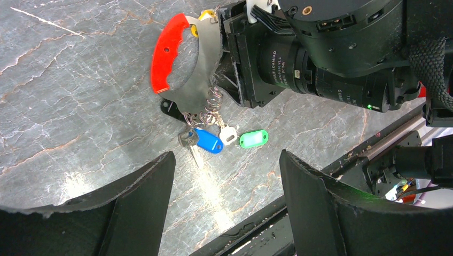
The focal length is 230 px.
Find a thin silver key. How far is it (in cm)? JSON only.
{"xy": [187, 137], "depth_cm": 30.1}
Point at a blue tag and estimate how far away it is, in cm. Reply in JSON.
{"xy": [210, 143], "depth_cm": 30.6}
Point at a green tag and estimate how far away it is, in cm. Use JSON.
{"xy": [254, 138], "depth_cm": 33.5}
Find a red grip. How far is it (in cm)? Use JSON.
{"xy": [170, 38], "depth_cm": 30.0}
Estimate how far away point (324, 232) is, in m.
0.08
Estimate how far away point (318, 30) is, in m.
0.12
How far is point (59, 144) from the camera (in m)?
0.24
